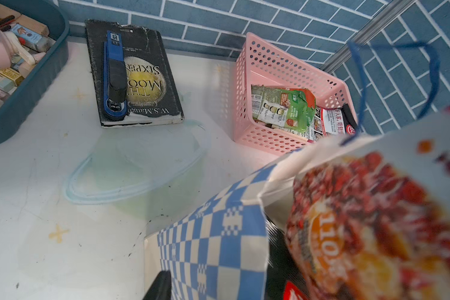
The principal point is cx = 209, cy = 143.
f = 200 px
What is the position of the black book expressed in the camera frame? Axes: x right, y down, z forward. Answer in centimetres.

[-9.5, -9.1, 37.5]

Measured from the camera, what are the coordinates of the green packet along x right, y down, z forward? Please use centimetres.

[19.0, -11.2, 48.5]

